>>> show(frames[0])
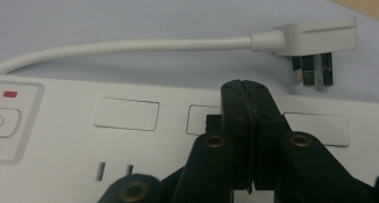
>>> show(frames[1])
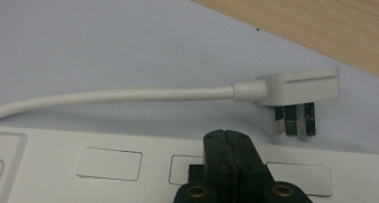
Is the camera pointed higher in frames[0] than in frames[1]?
No
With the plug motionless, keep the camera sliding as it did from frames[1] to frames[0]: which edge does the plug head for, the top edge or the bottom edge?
The top edge
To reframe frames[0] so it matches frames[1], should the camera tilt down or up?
Up
